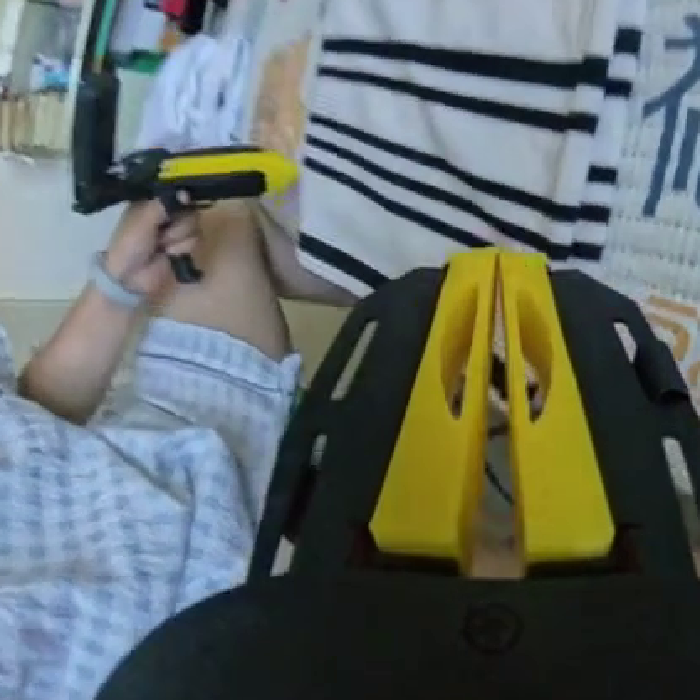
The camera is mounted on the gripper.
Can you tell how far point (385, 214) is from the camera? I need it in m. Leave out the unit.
0.313
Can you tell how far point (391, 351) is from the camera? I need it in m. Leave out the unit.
0.091
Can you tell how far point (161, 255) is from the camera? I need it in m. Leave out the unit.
0.465
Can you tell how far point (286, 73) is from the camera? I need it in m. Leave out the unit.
0.552
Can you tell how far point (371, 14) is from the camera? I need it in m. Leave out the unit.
0.305
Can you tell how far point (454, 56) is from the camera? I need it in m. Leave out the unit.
0.237
